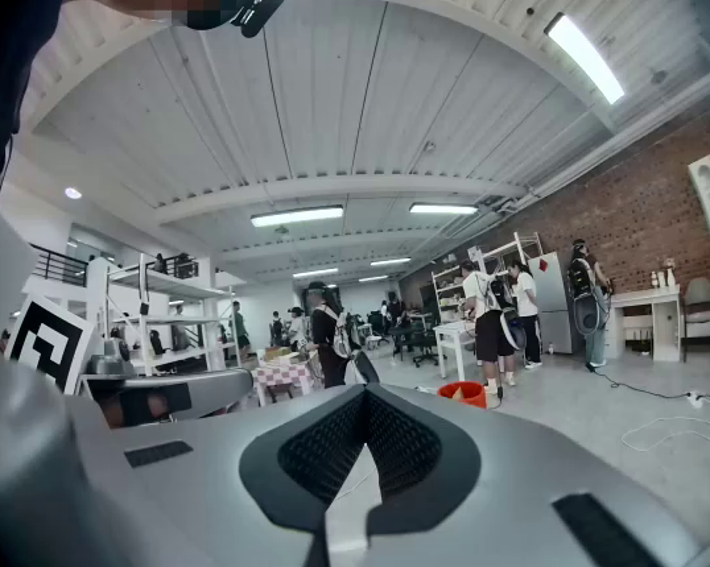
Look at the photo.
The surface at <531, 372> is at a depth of 1.857 m.
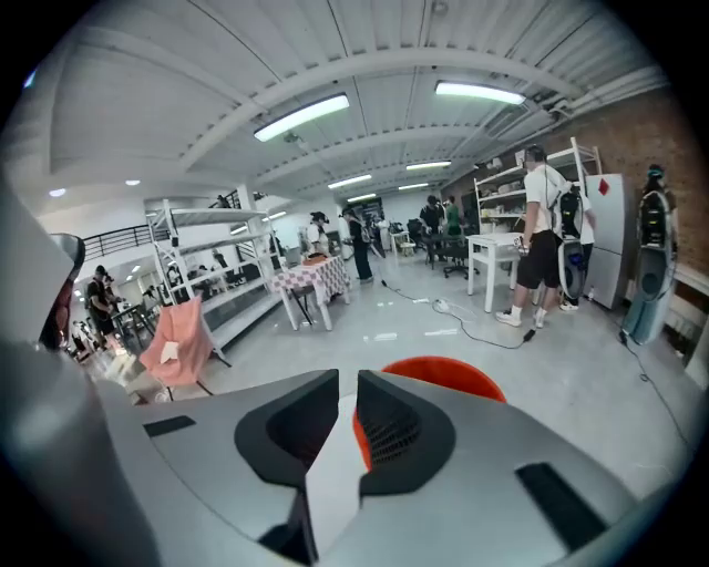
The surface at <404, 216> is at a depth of 5.462 m.
